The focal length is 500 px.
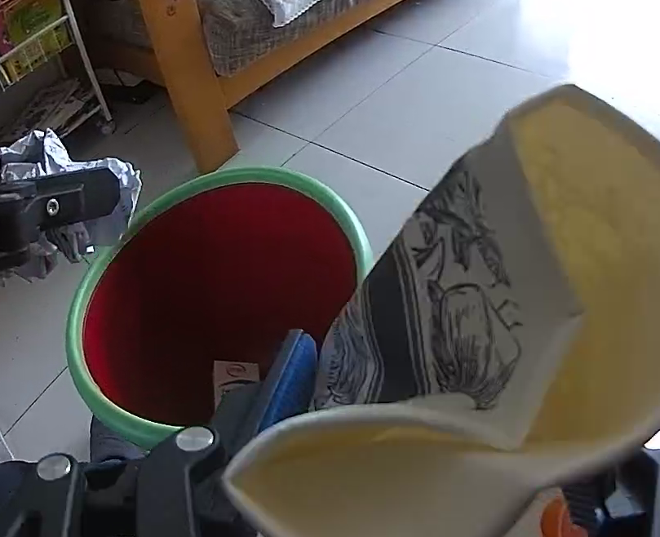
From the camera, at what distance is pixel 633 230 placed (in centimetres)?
6.2

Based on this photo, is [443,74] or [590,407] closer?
[590,407]

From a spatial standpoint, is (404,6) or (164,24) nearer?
(164,24)

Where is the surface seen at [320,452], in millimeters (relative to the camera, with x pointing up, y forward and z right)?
(-26, 69, -2)

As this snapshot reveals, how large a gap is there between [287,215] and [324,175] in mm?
722

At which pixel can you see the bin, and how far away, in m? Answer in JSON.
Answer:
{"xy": [214, 290], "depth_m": 0.492}

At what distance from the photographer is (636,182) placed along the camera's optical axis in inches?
2.45

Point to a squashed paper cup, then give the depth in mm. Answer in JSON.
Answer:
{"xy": [507, 339], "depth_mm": 72}

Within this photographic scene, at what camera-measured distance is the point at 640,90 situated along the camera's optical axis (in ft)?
3.84

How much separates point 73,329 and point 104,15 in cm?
128.7

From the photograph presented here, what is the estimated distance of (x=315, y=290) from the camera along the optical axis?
46.5cm

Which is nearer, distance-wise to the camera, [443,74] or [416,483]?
[416,483]

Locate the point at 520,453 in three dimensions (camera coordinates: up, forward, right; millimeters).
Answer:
(-26, 61, 25)

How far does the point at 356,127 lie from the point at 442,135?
21.8cm

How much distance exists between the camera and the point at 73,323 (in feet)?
1.14

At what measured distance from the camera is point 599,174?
0.215 ft

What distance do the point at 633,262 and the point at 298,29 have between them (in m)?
1.23

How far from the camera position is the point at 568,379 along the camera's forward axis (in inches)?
2.50

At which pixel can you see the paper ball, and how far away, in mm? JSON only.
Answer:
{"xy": [33, 166], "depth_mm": 167}

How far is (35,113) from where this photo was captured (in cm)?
134.9
